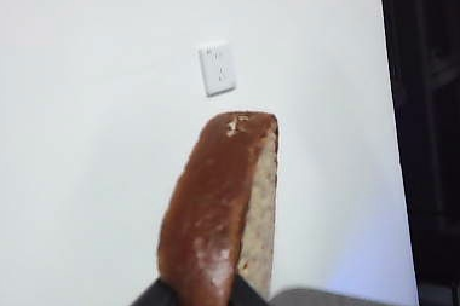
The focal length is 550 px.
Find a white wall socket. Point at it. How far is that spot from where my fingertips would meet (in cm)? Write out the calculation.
Where the fingertips would meet: at (198, 283), depth ≈ 13.3 cm
White wall socket: at (217, 68), depth ≈ 103.8 cm
Ahead = object depth - fingertip depth = 103.8 - 13.3 = 90.5 cm
Right of the fingertips ≈ 3.5 cm
Down from the fingertips ≈ -22.4 cm
Distance = √(ahead² + right² + down²) = √(90.5² + 3.5² + (-22.4)²) = 93.3 cm
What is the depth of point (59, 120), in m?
0.80
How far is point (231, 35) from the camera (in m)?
1.06
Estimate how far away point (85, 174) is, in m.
0.84
